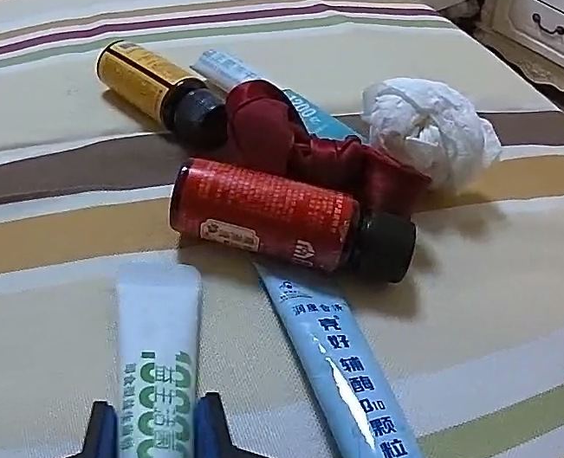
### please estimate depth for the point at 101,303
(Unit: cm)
Depth: 14.2 cm.

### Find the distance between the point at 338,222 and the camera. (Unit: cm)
About 14.8 cm from the camera.

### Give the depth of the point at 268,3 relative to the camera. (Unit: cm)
That's 31.7 cm.

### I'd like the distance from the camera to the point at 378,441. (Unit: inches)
Maybe 4.4 in.

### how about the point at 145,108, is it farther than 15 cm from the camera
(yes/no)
Yes.

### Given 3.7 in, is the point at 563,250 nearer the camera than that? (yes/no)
No.

